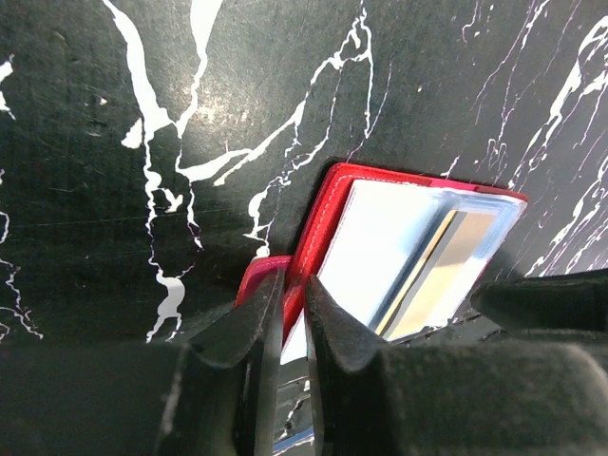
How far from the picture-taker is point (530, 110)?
0.186 m

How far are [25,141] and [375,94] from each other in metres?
0.101

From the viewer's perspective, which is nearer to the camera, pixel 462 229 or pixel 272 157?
pixel 272 157

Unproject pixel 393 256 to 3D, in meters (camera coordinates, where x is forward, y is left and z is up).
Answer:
(0.180, -0.047, -0.013)

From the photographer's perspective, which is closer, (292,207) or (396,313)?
(292,207)

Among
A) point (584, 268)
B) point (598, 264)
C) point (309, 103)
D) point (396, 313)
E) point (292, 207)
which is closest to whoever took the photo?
point (309, 103)

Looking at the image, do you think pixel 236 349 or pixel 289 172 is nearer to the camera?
pixel 236 349

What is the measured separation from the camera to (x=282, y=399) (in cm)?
22.4

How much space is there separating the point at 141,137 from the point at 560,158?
25.5 cm

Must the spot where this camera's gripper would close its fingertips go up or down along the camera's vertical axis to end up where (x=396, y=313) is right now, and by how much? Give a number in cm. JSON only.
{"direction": "down", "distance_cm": 2.9}

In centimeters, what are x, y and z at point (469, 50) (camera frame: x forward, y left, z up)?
(13.9, -6.5, 6.8)

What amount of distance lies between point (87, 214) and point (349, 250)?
0.100 meters

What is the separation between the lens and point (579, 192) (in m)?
0.291

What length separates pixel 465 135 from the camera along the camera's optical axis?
0.549 feet

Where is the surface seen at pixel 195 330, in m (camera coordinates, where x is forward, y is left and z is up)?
(0.144, 0.039, -0.038)

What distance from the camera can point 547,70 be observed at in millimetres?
174

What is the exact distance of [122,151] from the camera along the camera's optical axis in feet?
0.305

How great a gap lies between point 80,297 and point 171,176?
46 mm

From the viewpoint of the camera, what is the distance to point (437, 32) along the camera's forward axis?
0.412ft

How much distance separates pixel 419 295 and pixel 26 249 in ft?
0.613

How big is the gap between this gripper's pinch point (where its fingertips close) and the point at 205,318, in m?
0.037

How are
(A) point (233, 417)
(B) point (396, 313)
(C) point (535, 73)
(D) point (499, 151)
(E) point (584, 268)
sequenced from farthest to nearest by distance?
(E) point (584, 268) → (B) point (396, 313) → (D) point (499, 151) → (C) point (535, 73) → (A) point (233, 417)

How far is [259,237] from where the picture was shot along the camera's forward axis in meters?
0.135

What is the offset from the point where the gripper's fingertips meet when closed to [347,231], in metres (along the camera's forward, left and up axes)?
(0.002, -0.022, 0.019)

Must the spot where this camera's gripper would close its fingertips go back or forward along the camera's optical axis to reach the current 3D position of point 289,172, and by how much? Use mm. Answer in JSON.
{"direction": "back", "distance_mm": 24}

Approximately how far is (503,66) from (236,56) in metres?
0.121

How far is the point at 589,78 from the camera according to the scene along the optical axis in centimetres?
19.9
